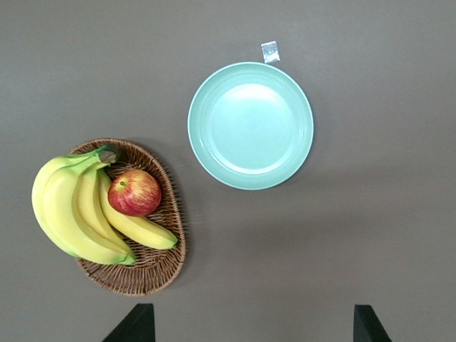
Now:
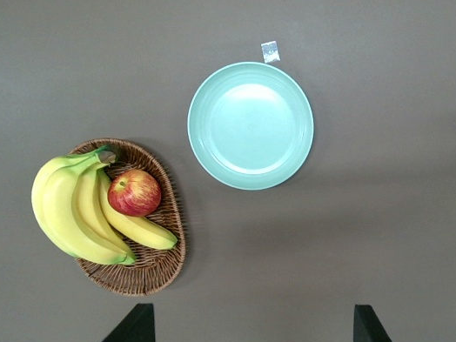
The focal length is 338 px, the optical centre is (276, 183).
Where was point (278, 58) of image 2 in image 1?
[277, 58]
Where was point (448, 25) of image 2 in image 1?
[448, 25]
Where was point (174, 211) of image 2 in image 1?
[174, 210]
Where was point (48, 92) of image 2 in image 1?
[48, 92]
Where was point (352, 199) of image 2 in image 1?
[352, 199]
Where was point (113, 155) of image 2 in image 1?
[113, 155]
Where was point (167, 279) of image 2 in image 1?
[167, 279]
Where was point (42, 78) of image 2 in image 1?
[42, 78]
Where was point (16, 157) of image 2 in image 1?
[17, 157]
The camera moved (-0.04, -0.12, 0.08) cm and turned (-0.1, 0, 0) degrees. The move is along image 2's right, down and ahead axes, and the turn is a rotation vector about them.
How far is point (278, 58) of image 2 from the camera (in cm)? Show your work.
Same point in image 1: (277, 58)
Lens distortion: small
Without the rotation = (277, 58) rotated by (0.1, 0, 0) degrees = (277, 57)
Parallax in x = 277 - 278 = -1 px, too small to triangulate
Depth by eye ≈ 52.4 cm
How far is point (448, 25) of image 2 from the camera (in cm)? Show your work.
Same point in image 1: (448, 25)
Lens distortion: small
Without the rotation = (448, 25) rotated by (0.1, 0, 0) degrees = (448, 24)
Parallax in y = 24 - 25 = -1 px, too small to triangulate
Depth by eye ≈ 49.9 cm
